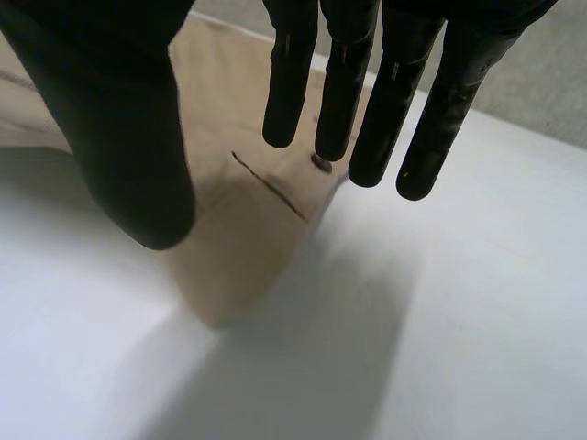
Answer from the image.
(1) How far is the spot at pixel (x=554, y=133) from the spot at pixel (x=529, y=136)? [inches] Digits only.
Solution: 2.2
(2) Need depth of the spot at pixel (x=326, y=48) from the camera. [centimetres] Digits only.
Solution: 68.5
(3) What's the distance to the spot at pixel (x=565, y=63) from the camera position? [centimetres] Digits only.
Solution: 53.9
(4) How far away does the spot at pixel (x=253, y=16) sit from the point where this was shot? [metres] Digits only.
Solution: 0.722
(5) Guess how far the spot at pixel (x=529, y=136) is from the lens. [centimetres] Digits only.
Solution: 56.4
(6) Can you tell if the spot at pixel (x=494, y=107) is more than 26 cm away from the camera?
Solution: yes
